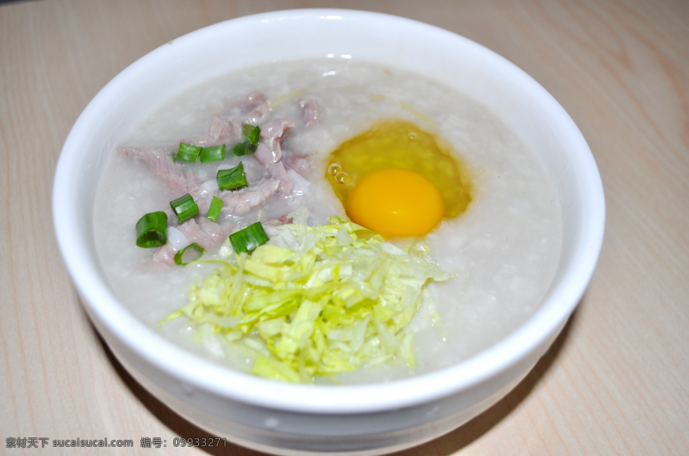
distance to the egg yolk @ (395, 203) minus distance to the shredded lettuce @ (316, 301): 0.061 m
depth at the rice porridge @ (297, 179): 0.320 m
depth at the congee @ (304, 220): 0.296 m
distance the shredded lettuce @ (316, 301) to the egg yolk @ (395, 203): 0.074 m
